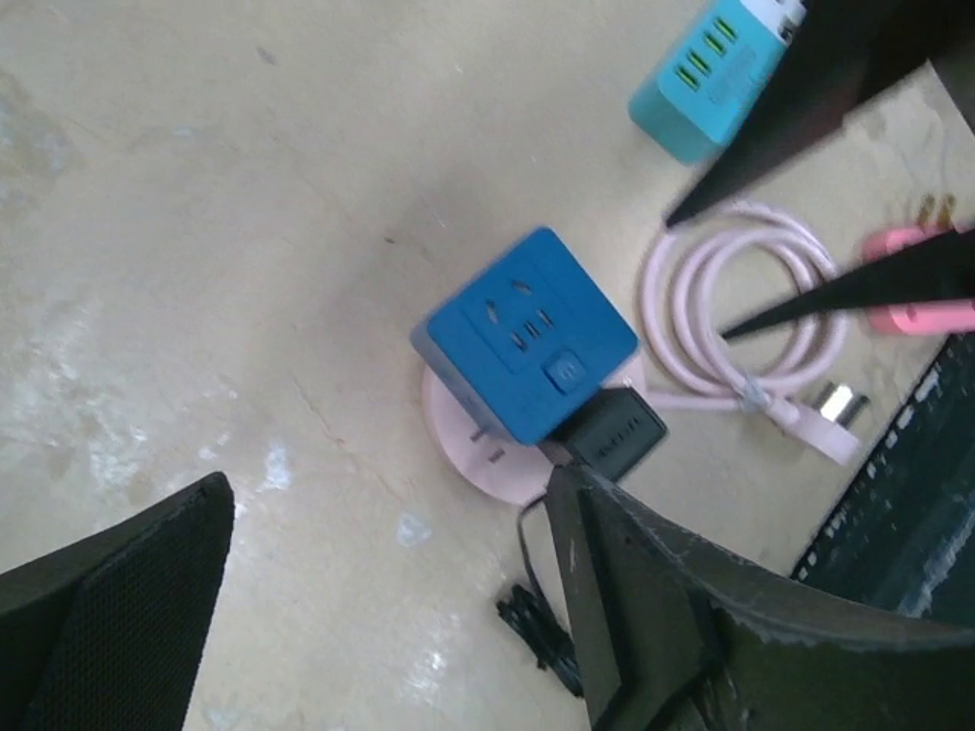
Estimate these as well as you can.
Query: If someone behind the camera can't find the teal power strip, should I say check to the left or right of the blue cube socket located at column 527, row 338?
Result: right
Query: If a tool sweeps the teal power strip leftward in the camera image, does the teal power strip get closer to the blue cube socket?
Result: yes
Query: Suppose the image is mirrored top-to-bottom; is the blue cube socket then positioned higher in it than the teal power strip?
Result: yes
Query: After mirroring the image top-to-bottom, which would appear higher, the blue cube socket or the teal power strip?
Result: the blue cube socket
